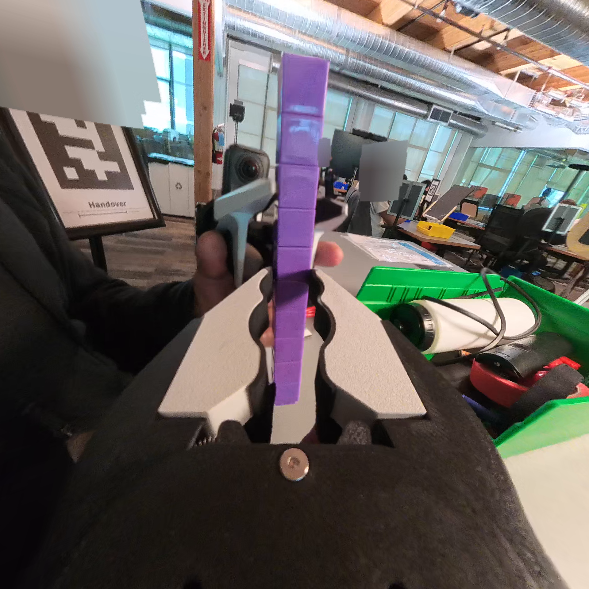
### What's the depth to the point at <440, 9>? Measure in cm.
Estimated at 331.7 cm.

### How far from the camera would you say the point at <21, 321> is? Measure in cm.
Roughly 17.4 cm from the viewpoint.

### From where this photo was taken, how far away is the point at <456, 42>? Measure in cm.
The depth is 388.0 cm.

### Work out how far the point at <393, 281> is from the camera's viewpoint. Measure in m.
That's 0.342 m.

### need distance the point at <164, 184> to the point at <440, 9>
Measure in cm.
Somewhere around 443.6 cm.

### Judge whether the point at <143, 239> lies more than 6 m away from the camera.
no

